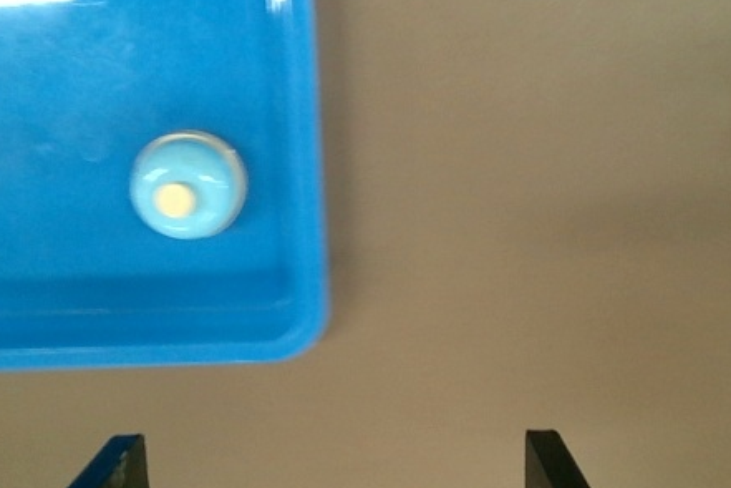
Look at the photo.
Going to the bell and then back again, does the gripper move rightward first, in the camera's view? no
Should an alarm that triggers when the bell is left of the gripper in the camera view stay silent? no
